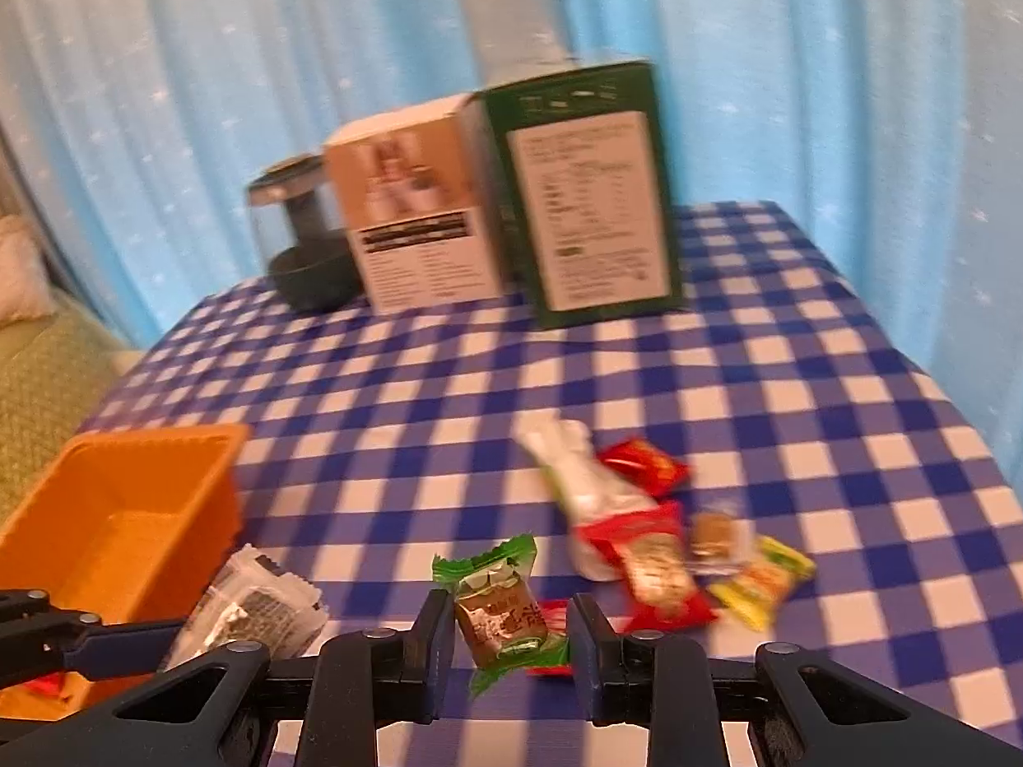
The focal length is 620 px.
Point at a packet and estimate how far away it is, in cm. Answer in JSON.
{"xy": [500, 620], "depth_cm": 14.0}
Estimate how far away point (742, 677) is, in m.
0.086
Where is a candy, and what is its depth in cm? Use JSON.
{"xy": [637, 460], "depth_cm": 34.0}
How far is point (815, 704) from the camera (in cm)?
6.8
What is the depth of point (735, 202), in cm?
63.8
